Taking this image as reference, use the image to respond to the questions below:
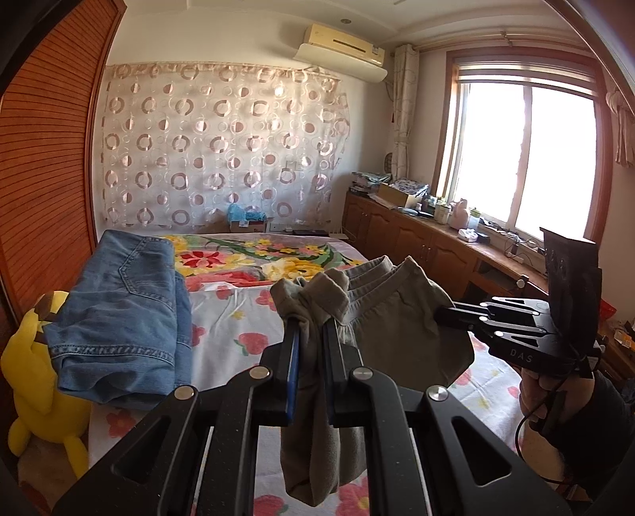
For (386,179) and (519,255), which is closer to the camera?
(519,255)

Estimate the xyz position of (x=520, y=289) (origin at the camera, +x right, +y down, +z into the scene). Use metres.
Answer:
(0.766, 0.083, 0.652)

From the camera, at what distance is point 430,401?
0.204 feet

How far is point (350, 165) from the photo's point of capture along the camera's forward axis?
238.1 centimetres

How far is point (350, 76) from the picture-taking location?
190.8 centimetres

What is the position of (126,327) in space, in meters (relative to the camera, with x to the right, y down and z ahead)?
(-0.192, 0.062, 0.197)

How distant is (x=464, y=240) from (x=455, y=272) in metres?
0.230

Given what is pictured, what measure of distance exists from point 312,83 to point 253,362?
2387 millimetres

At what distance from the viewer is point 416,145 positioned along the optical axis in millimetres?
2074

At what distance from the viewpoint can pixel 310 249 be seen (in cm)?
154.3

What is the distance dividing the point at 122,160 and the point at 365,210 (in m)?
2.303

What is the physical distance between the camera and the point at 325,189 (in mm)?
2356

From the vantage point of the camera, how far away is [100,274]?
24.0 centimetres

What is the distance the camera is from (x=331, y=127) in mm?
2098

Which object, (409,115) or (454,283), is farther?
(409,115)

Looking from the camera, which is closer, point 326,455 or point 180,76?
point 326,455

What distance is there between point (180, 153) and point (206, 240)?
38.63 inches
